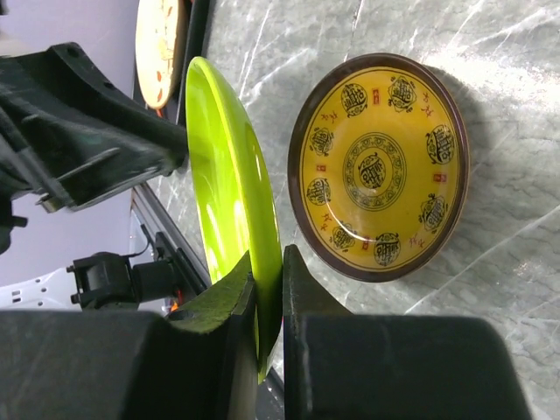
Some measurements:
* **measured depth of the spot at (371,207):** 24.5 centimeters
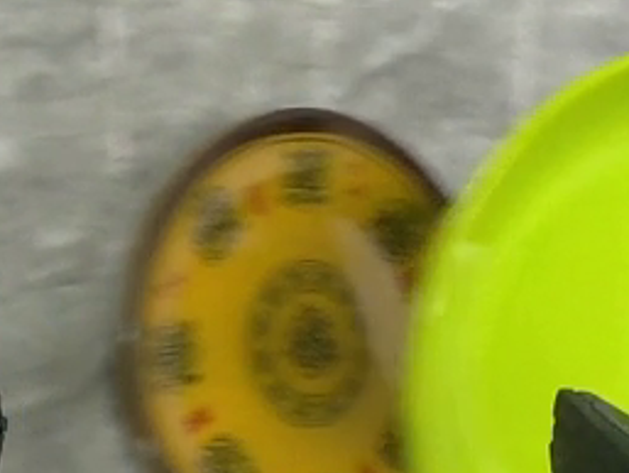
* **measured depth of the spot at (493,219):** 21.5 centimeters
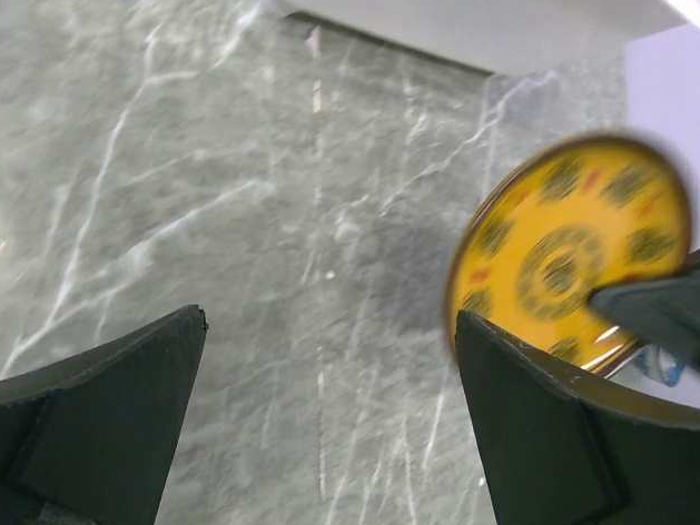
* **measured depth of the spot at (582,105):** 58.2 centimeters
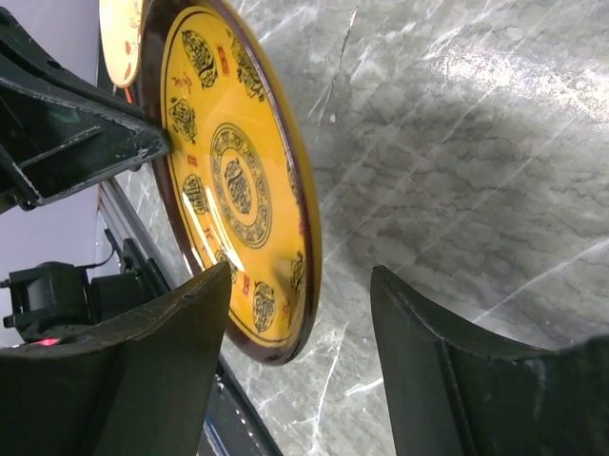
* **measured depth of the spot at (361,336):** 22.5 centimeters
